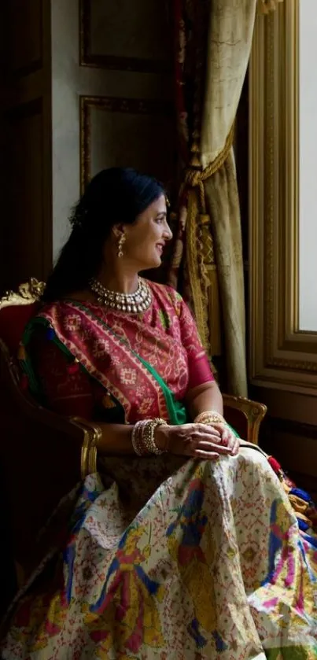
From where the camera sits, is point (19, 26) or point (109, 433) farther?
point (19, 26)

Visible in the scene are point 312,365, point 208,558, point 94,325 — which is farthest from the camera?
point 312,365

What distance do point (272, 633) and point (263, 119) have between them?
66.1 inches

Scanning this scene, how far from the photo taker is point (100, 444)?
2105mm

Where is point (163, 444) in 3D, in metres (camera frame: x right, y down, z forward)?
(0.01, 0.27, 2.04)

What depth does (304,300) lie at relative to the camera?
2846 mm

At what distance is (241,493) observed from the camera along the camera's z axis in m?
1.94

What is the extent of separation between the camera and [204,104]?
2709mm

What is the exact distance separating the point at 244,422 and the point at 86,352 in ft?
1.71

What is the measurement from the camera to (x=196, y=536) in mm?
1886

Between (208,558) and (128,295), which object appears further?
(128,295)

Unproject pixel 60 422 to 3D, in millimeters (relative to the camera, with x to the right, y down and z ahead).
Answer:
(-237, 223, 2082)

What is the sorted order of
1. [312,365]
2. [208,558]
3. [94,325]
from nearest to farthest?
[208,558]
[94,325]
[312,365]

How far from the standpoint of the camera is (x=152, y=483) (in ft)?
6.90

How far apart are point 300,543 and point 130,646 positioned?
0.46 meters

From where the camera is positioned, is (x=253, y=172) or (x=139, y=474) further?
(x=253, y=172)

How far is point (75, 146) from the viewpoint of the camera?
2.94 metres

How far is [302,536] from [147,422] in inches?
18.2

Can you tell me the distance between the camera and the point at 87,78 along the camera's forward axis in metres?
2.94

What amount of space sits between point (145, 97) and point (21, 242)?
70 cm

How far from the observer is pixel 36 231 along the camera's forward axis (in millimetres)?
3119

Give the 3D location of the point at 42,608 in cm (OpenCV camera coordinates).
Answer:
(-25, 60, 188)

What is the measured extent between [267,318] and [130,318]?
2.47 ft
